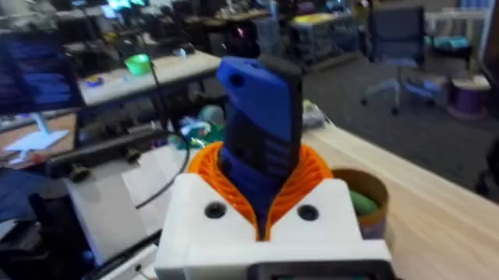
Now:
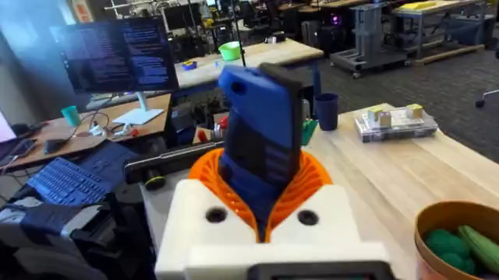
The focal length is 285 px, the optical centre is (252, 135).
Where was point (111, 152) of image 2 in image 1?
[13, 179]
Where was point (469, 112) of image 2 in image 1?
[357, 108]
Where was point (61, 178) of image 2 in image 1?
out of view
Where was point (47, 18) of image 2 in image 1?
out of view
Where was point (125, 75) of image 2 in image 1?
[16, 95]
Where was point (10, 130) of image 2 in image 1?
out of view
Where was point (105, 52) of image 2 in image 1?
out of view
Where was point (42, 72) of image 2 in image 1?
out of view
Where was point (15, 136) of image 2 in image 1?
out of view
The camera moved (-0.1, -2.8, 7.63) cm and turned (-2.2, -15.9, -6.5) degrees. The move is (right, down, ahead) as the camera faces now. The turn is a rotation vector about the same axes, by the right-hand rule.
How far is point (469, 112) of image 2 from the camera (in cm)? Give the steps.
Match in image 1: (357, 108)
Lens distortion: small
Without the rotation = (357, 108) rotated by (2.2, 15.9, 6.5) degrees = (464, 111)
Parallax in x = 464 - 469 = -5 px, too small to triangulate
Depth by eye ≈ 257.6 cm
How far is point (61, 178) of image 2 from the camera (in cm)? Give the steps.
Match in image 1: out of view, so can't triangulate
Depth by eye ≈ 92.5 cm
